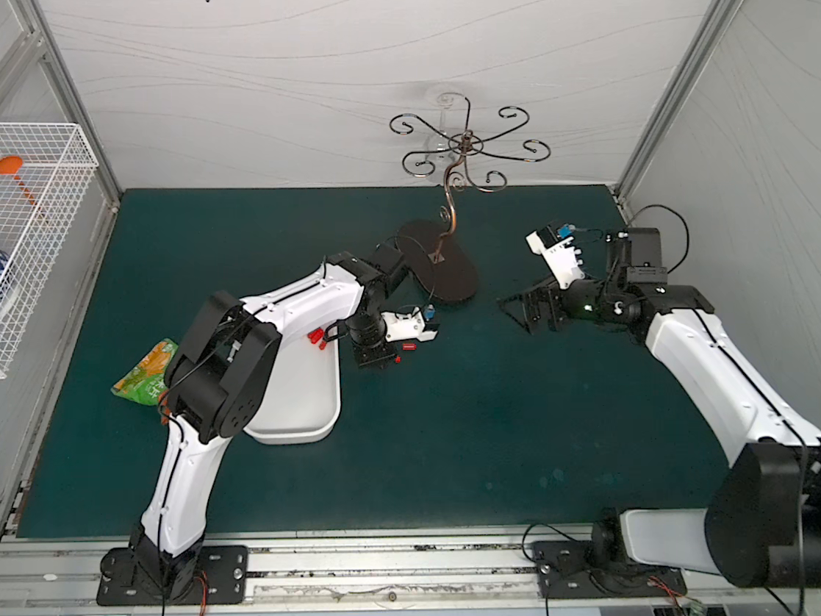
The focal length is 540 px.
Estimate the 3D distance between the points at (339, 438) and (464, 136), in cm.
52.9
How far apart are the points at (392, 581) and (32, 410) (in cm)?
68.0
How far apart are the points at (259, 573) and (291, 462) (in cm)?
15.5
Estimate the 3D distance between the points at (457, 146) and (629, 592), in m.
0.68
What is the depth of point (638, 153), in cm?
117.3
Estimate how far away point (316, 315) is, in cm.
62.6
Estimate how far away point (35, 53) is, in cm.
92.5
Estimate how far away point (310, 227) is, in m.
1.18
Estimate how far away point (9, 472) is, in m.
0.89
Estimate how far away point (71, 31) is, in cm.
96.0
